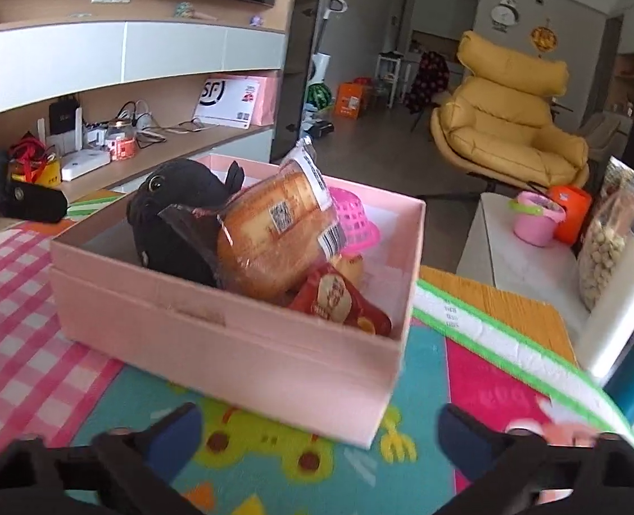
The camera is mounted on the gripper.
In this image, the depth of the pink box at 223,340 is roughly 186 millimeters.
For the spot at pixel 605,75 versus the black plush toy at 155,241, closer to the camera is the black plush toy at 155,241.
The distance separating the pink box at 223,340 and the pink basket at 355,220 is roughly 143 millimeters.
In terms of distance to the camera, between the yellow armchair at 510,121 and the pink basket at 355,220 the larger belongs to the yellow armchair.
